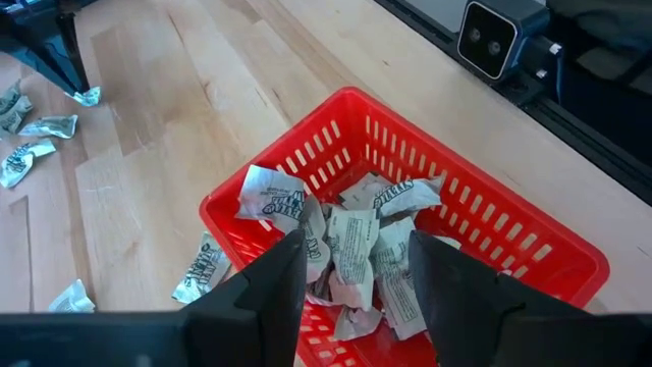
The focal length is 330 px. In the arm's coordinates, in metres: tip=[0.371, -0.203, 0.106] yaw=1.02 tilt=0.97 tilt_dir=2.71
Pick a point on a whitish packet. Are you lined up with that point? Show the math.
Whitish packet: pixel (272, 190)
Where the gripper would land, going straight down: (372, 297)
Offset right in the picture ≈ -0.051 m
Offset up in the picture ≈ 0.058 m
Picture right, in the arm's axes = (cos(yaw), sin(yaw)) = (cos(1.02), sin(1.02)) = (0.523, 0.852)
Picture up, in the arm's axes = (-sin(yaw), cos(yaw)) = (-0.852, 0.523)
Move = offset right * picture right + offset up * picture up = -0.051 * (0.523, 0.852) + 0.058 * (-0.852, 0.523) = (-0.076, -0.013) m
Target = tip + move = (0.371, -0.203) + (-0.076, -0.013) = (0.295, -0.216) m
Length of the move = sqrt((-0.076)^2 + (-0.013)^2) = 0.077 m
Lined up (within 0.02 m)? 0.077 >= 0.02, so no
